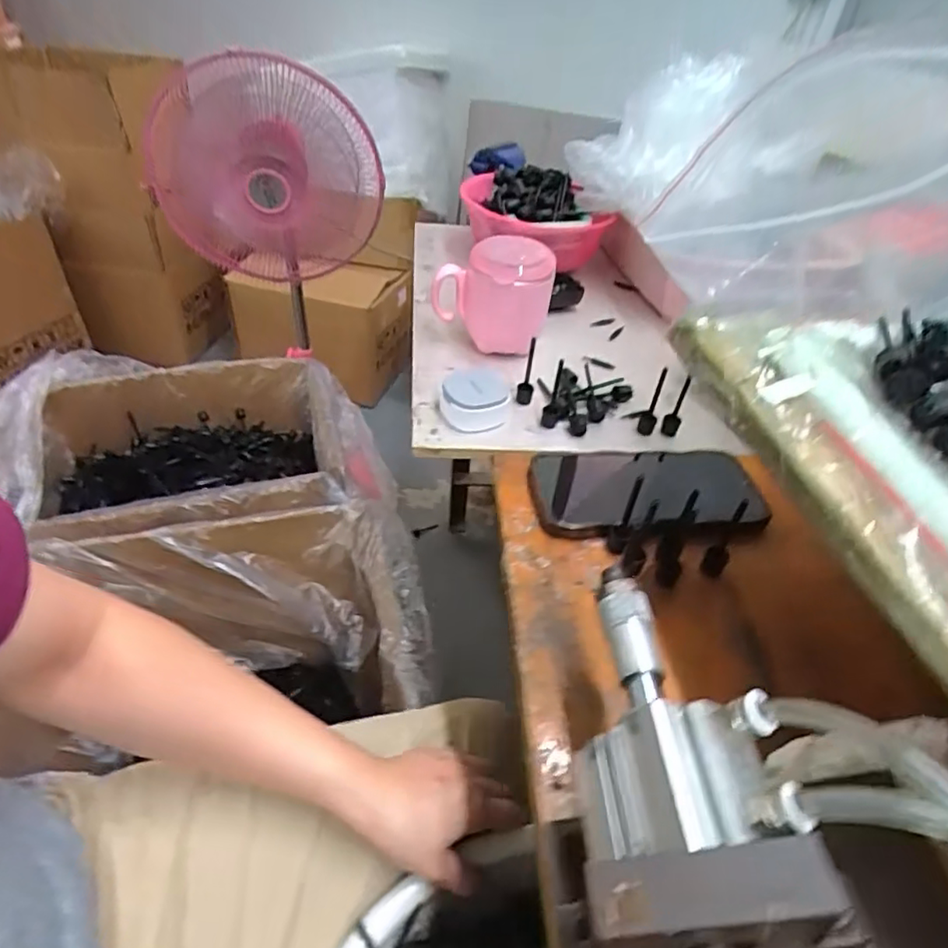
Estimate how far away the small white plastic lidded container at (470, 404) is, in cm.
50.8
